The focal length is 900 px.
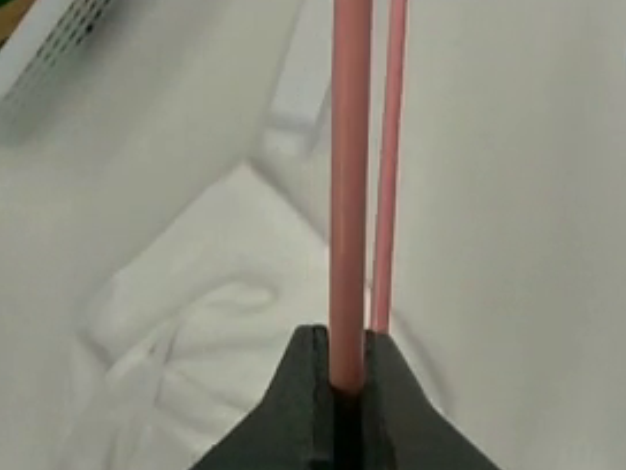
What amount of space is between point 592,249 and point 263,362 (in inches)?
7.67

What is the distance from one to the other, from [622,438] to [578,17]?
0.241 m

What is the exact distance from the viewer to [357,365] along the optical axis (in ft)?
0.396

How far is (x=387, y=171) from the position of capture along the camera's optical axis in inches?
20.29

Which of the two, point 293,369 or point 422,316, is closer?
point 293,369

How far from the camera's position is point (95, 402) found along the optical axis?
0.531 m

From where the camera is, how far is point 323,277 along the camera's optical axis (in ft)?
1.703

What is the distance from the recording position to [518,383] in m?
0.485

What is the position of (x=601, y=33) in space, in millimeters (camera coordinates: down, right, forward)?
(-117, 168, 514)

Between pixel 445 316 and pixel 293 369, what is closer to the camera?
pixel 293 369

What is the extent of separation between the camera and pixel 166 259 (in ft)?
1.770

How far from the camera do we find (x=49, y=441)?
1.746 feet

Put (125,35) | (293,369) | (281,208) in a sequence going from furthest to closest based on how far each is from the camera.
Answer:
(125,35), (281,208), (293,369)

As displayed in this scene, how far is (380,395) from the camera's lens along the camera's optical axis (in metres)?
0.111

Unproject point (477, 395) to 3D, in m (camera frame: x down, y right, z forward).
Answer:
(0.087, 0.090, 0.488)

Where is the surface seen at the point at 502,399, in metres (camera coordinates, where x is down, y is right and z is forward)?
(0.089, 0.103, 0.485)

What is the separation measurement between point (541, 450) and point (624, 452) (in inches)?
1.70

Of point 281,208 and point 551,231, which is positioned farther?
point 281,208

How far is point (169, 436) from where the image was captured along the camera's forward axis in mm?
517

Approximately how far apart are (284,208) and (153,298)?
94mm

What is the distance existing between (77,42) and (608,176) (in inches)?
12.78

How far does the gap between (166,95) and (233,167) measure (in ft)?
0.213

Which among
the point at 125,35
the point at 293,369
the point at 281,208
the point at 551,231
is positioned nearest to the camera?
the point at 293,369
